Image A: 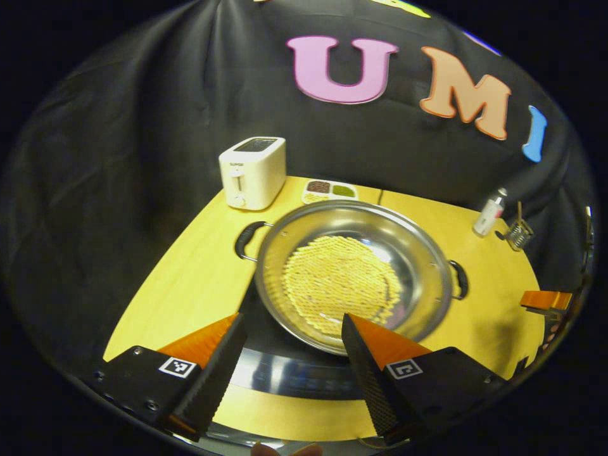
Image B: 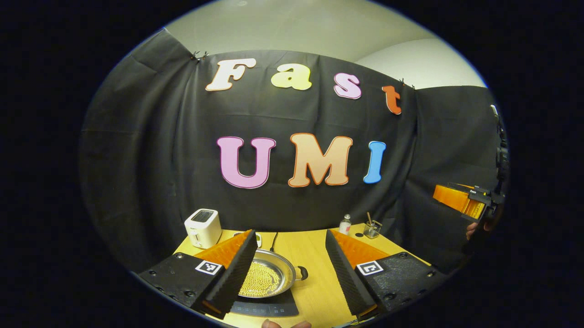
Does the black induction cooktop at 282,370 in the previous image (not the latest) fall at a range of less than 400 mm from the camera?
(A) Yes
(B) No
(A) Yes

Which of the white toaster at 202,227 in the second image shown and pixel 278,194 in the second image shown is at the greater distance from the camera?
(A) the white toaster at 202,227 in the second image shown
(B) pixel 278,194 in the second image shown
(B) pixel 278,194 in the second image shown

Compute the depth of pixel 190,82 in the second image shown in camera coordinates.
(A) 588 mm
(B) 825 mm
(A) 588 mm

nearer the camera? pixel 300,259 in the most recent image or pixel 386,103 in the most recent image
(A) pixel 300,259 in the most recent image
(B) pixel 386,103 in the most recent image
(A) pixel 300,259 in the most recent image

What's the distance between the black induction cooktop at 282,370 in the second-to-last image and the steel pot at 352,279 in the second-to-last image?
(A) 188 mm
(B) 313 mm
(A) 188 mm

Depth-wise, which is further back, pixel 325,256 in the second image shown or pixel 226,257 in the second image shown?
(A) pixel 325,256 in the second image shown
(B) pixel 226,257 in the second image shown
(A) pixel 325,256 in the second image shown

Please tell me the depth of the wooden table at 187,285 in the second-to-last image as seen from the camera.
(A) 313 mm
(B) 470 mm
(A) 313 mm

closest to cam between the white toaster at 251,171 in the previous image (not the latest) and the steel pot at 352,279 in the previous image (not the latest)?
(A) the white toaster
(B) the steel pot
(B) the steel pot

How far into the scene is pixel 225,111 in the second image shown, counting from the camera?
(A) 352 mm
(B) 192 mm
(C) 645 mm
(C) 645 mm

